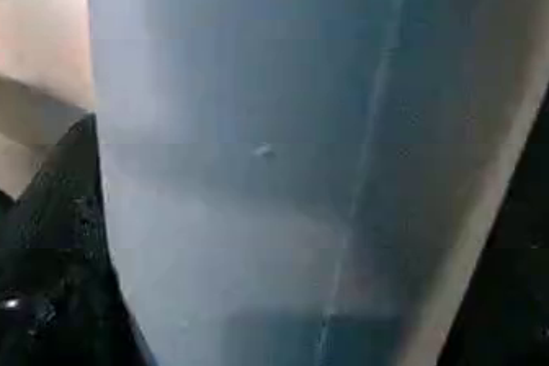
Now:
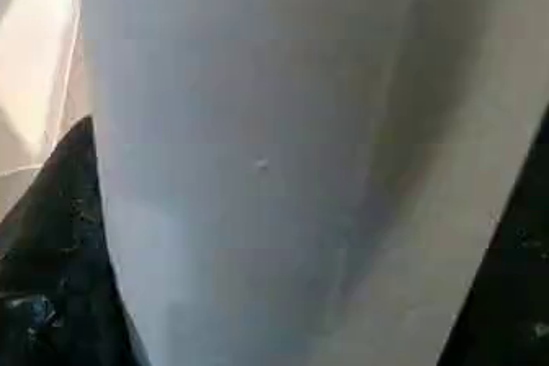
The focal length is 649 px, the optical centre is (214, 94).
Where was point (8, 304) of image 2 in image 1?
on the gripper
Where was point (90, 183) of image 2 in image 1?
on the gripper
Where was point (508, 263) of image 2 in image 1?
on the gripper
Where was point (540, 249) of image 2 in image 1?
on the gripper
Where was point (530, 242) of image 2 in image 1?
on the gripper
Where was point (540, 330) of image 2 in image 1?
on the gripper
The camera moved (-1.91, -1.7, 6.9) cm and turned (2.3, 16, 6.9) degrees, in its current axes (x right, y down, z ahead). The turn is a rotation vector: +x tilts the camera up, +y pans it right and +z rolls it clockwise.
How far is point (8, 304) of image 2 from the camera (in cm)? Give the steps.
In image 1: it moves with the camera, so can't triangulate
Estimated depth ~ 6.2 cm
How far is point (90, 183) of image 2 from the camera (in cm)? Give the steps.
In image 1: it moves with the camera, so can't triangulate
Estimated depth ~ 7.8 cm
